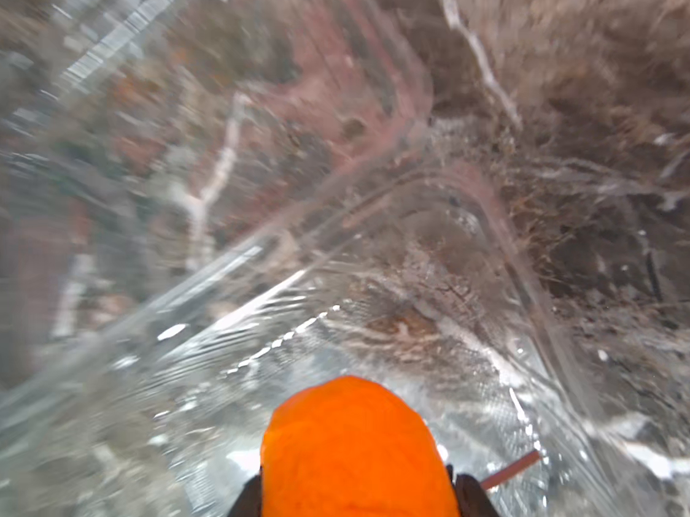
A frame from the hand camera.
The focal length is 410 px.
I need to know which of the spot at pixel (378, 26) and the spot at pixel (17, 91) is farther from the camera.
the spot at pixel (17, 91)

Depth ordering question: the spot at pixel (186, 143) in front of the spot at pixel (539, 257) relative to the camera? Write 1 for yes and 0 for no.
0

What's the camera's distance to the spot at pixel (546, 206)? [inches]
about 5.7 inches

